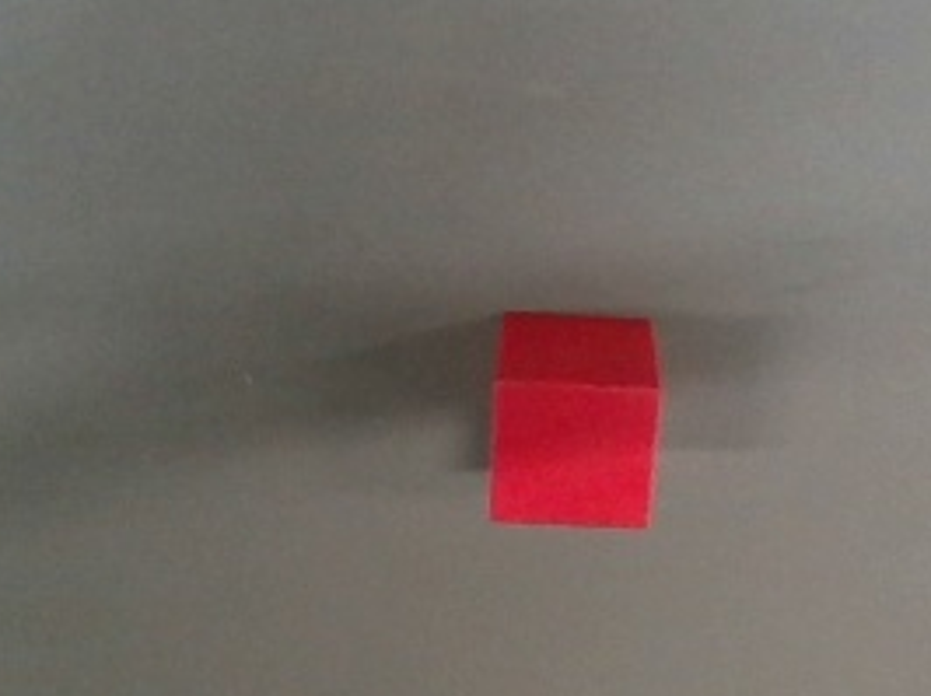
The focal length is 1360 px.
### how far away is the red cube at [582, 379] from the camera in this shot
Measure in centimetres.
28.5

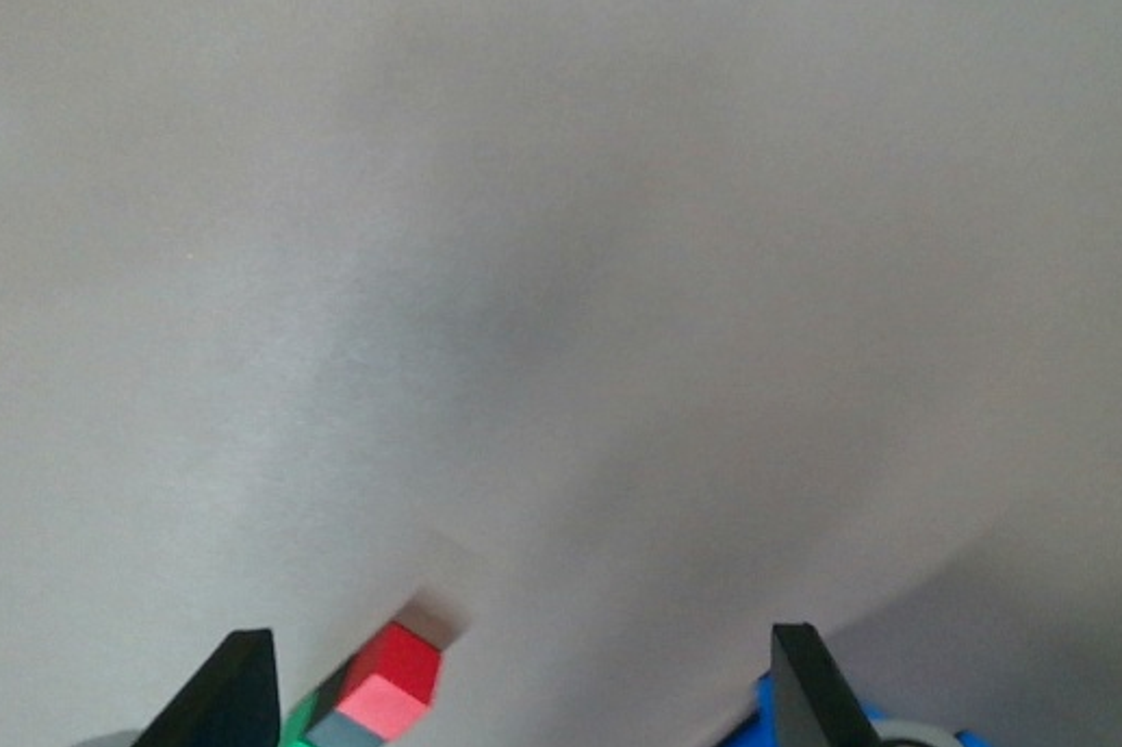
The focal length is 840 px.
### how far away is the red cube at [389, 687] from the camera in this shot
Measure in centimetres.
40.7

